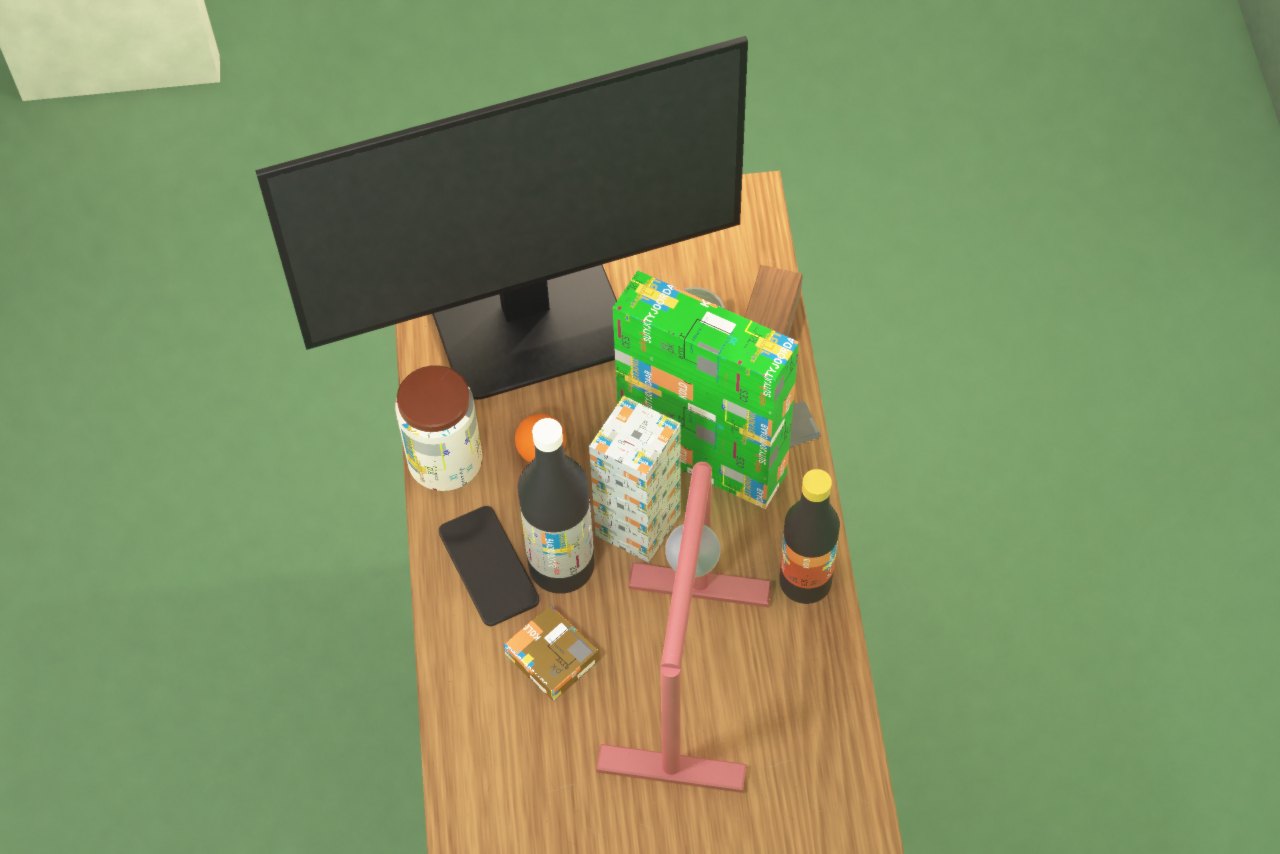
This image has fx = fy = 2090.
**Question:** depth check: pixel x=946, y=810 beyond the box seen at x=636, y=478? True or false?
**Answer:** true

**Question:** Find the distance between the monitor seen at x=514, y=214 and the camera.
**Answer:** 7.8 feet

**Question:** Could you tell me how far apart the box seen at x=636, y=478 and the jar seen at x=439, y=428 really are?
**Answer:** 0.8 feet

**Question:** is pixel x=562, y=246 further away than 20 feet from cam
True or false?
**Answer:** false

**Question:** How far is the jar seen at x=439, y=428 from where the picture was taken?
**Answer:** 7.6 feet

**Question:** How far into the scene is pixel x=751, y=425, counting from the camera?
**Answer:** 7.5 feet

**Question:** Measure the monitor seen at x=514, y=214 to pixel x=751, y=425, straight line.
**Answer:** 1.2 feet

